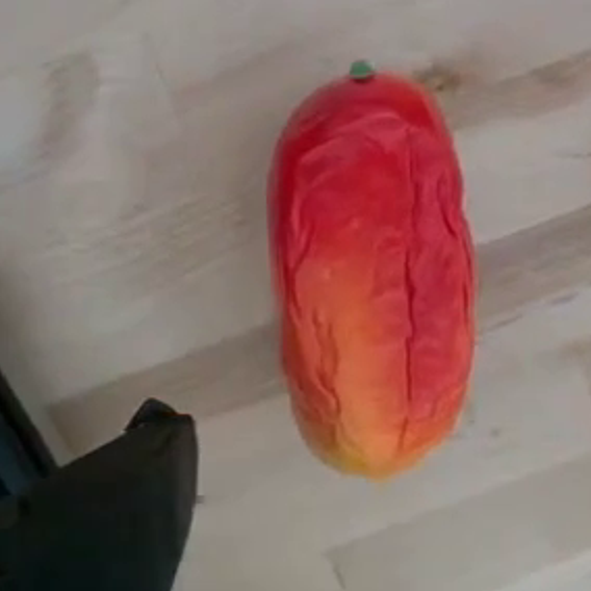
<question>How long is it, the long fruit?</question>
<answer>4.3 inches.</answer>
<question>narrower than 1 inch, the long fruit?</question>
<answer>No.</answer>
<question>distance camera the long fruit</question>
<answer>6.6 inches.</answer>
